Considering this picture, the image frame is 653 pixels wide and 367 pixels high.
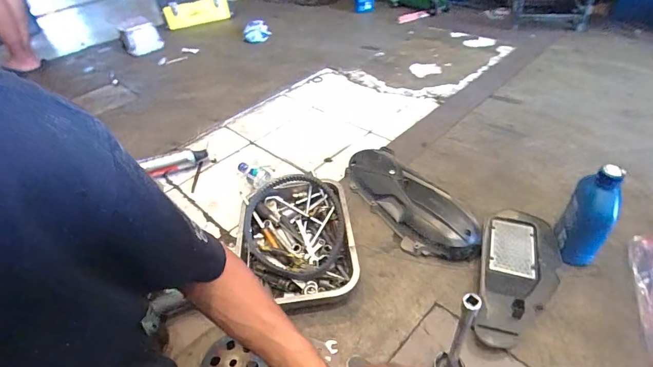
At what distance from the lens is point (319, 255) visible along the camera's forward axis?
2.700 feet

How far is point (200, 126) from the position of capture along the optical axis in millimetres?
1425

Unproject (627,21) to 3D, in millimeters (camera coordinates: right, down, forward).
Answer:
(1055, -570, 1230)

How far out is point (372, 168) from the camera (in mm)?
1012

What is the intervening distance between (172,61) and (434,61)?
146.6 centimetres

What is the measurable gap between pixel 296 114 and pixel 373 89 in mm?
350

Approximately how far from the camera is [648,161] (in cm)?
110.5

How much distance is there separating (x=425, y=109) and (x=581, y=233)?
72.0 cm

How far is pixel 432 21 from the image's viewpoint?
1983mm

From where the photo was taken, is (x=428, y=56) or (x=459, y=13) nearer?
(x=428, y=56)

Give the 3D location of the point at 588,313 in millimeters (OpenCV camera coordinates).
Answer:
(521, 260, 698)

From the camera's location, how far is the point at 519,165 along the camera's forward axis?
3.424 ft

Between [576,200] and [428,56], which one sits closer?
[576,200]

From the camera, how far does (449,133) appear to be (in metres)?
1.143

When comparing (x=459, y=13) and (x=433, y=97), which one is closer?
(x=433, y=97)

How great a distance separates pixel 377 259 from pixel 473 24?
5.894 ft

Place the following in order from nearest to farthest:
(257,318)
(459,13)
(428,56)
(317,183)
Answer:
(257,318), (317,183), (428,56), (459,13)

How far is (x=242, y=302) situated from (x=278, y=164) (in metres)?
0.818

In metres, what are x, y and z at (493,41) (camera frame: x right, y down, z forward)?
(0.799, -0.683, 1.679)

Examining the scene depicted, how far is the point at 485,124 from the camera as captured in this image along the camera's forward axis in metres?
1.176

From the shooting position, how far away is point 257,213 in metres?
0.907

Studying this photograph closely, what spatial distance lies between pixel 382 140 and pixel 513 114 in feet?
1.424

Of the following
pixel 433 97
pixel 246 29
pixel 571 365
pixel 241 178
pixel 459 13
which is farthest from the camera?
pixel 246 29
